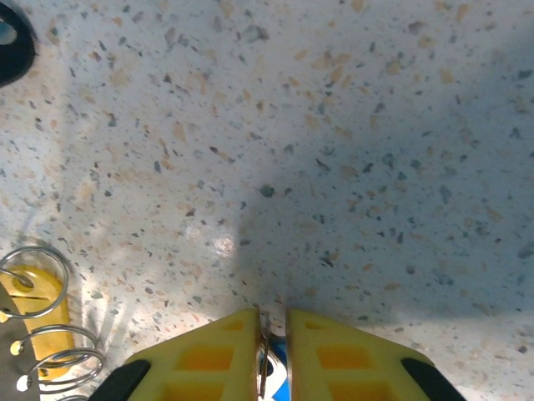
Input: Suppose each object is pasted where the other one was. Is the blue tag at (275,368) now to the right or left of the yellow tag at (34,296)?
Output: Left
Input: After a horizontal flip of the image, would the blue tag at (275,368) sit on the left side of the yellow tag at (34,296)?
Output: Yes
